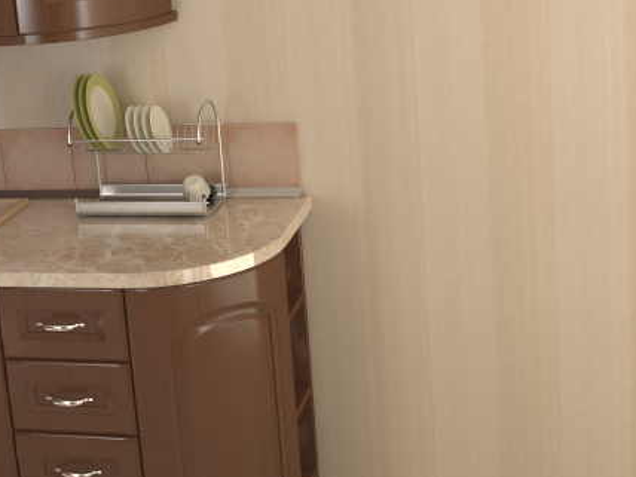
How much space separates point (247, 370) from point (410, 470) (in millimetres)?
731

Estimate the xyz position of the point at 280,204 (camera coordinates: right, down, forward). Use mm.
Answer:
(-94, -84, 3244)

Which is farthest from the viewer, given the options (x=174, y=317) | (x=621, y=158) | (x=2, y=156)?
(x=2, y=156)

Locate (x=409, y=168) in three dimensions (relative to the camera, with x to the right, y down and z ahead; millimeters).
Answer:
(221, -171, 3244)

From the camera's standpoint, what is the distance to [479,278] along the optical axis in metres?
3.30

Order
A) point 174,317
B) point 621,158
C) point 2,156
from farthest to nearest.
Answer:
1. point 2,156
2. point 621,158
3. point 174,317

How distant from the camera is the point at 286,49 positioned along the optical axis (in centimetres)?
321

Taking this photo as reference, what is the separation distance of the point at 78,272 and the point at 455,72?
3.33 feet

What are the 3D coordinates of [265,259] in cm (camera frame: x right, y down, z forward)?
(-12, 5, 294)

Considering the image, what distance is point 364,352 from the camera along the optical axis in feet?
11.2

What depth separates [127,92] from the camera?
3.33m

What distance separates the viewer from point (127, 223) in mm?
3169

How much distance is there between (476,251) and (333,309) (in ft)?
1.30

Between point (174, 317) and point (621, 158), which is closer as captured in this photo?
point (174, 317)

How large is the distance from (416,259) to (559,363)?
0.43 m

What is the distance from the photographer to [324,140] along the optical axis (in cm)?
326

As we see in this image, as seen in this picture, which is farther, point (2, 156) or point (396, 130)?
point (2, 156)

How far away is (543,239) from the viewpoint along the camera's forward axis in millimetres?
3235

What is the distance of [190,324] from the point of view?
113 inches

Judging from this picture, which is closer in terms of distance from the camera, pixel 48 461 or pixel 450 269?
pixel 48 461

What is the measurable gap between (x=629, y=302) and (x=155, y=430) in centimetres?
117

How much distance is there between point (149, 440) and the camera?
2935 millimetres

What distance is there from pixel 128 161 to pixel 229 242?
0.54 m
